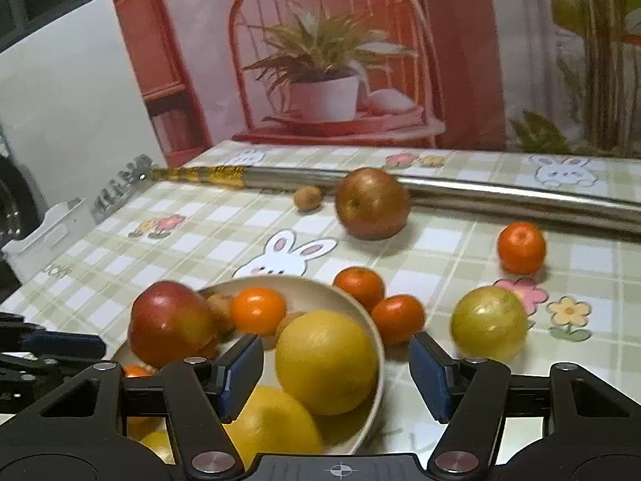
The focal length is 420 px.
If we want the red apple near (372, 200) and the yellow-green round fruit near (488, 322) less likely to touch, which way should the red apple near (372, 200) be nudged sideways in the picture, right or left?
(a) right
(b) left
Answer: (b) left
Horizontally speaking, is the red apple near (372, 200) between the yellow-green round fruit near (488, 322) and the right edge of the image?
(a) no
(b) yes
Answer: (a) no
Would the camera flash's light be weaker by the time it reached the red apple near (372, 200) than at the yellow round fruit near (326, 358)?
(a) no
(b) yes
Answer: (b) yes
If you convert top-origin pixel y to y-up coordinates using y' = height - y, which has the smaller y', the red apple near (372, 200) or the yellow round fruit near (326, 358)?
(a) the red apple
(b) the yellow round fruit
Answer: (b) the yellow round fruit
